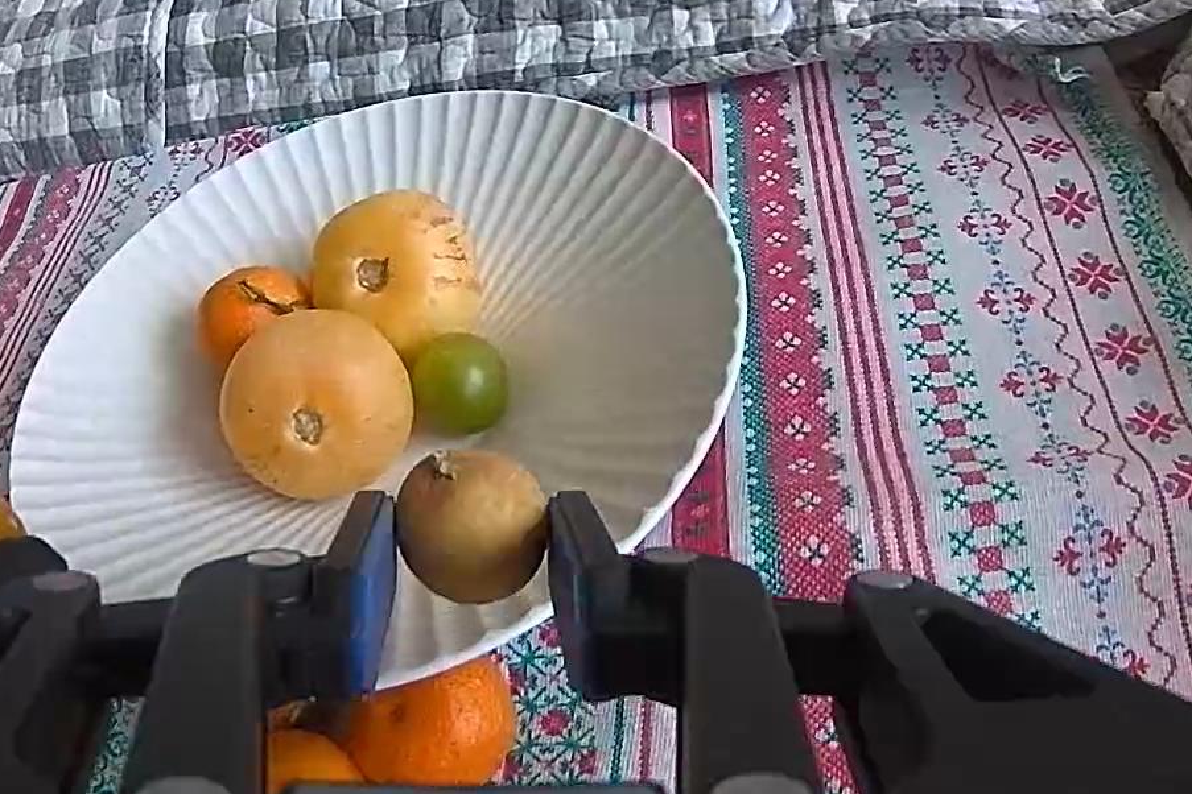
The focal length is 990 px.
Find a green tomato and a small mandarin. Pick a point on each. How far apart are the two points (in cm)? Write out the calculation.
Green tomato: pixel (458, 384), depth ≈ 26.2 cm
Small mandarin: pixel (247, 305), depth ≈ 28.1 cm
Offset across the image ≈ 6.5 cm
Depth offset = 28.1 - 26.2 = 1.9 cm
Straight-line distance = √(offset across the image² + depth offset²) = √(6.5² + 1.9²) = 6.8 cm
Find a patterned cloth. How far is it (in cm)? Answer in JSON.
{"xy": [1005, 317], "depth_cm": 25.3}
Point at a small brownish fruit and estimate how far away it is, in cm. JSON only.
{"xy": [473, 524], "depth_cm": 13.3}
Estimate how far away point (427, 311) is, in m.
0.274
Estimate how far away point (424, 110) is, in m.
0.335
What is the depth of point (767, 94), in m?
0.345
